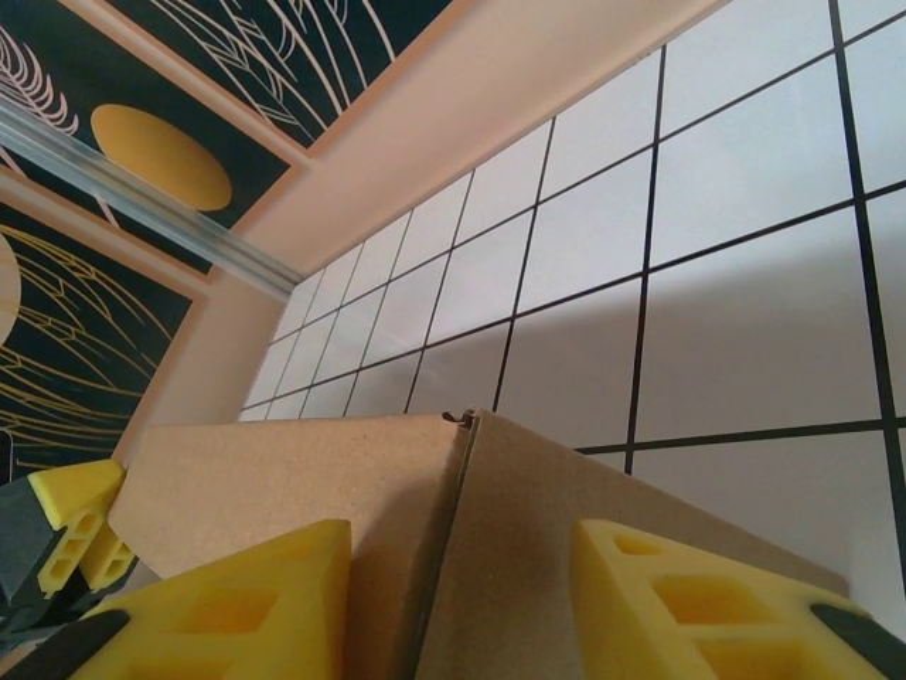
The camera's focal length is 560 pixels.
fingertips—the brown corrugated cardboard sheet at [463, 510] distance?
0.009m
